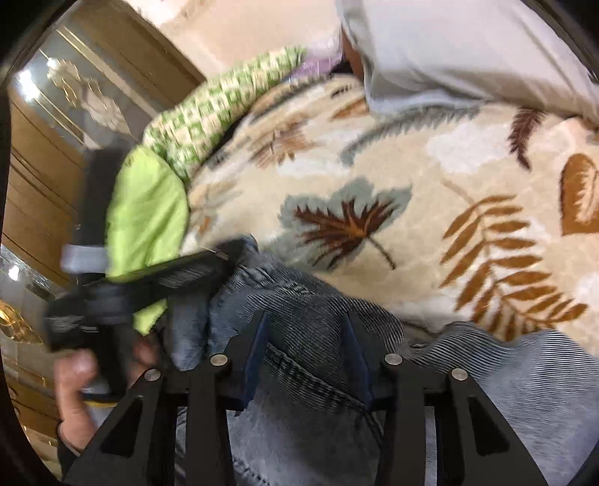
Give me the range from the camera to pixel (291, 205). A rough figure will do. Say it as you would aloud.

Twenty-five centimetres.

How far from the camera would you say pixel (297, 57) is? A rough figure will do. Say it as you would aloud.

Forty-two centimetres.

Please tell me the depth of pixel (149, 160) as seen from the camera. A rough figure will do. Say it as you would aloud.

Thirty-six centimetres.

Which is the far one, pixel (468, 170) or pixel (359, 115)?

Pixel (359, 115).

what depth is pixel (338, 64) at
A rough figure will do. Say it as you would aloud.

Thirty-nine centimetres.

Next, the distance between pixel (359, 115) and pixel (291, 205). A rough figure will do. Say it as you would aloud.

Eighteen centimetres.

